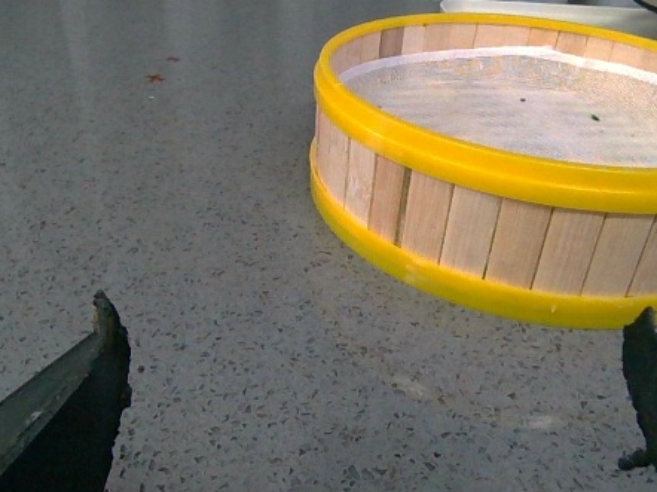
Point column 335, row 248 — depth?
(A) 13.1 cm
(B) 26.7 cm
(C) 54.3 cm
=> B
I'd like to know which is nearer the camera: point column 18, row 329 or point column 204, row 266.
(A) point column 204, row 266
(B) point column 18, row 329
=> B
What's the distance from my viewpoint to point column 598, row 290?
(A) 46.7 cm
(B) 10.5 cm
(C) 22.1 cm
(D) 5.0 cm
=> C
